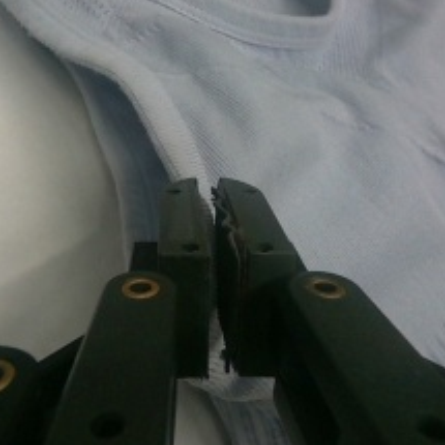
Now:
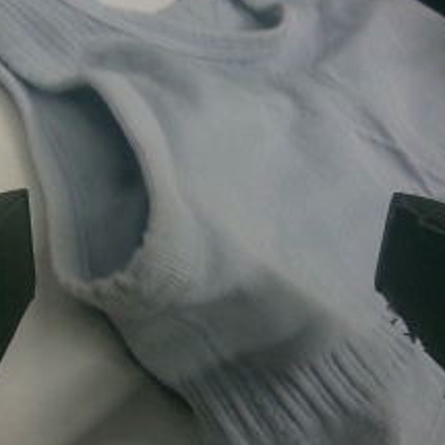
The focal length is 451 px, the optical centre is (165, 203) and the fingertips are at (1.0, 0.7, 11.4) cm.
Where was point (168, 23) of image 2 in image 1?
out of view
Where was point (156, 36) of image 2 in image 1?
[199, 13]
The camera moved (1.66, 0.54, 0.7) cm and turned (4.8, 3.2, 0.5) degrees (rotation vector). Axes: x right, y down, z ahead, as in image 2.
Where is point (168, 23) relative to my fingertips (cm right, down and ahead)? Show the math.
In image 1: out of view, so can't triangulate
Depth ~ 23.3 cm
Right of the camera = (x - centre x) * depth / focal length = (168 - 165) * 23.3 / 451 = 0.2 cm
Down from the camera = (y - centre y) * depth / focal length = (23 - 203) * 23.3 / 451 = -9.3 cm
From the fingertips = (right, down, depth) - fingertips = (0.2, -9.3, 23.3) - (1.0, 0.7, 11.4) = (-0.8, -10.0, 11.9) cm
Between the fingers? no
